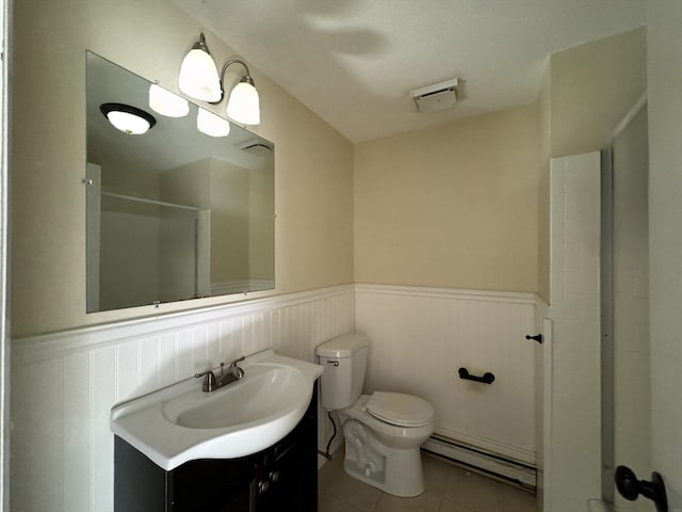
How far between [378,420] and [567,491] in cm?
84

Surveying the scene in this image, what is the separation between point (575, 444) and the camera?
43.0 inches

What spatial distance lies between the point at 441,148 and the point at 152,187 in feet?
5.44

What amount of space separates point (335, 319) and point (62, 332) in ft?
4.32

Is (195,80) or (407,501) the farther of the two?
(407,501)

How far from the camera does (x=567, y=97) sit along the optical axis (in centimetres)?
115

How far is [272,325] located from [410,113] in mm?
1517

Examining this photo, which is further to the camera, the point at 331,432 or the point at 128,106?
the point at 331,432

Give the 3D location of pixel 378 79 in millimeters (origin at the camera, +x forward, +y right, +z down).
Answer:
(1334, 195, -911)

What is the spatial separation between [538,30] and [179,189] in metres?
1.56

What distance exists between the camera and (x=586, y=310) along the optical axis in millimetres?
1073

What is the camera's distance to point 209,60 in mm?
901

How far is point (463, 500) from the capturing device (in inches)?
55.5

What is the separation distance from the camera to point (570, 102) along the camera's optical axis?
1149mm

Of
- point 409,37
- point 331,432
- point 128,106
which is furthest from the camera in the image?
point 331,432

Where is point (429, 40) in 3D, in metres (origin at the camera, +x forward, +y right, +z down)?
(1.09, 0.37, -0.91)

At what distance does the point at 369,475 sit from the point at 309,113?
220 centimetres

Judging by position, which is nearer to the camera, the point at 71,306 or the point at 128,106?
the point at 71,306

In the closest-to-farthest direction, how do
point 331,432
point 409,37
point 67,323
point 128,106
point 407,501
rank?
point 67,323 < point 128,106 < point 409,37 < point 407,501 < point 331,432

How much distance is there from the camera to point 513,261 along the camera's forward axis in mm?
1560

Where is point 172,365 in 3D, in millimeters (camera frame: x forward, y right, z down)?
(900, -589, 381)

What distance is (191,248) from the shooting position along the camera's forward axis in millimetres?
1027

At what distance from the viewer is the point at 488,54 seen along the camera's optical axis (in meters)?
1.17
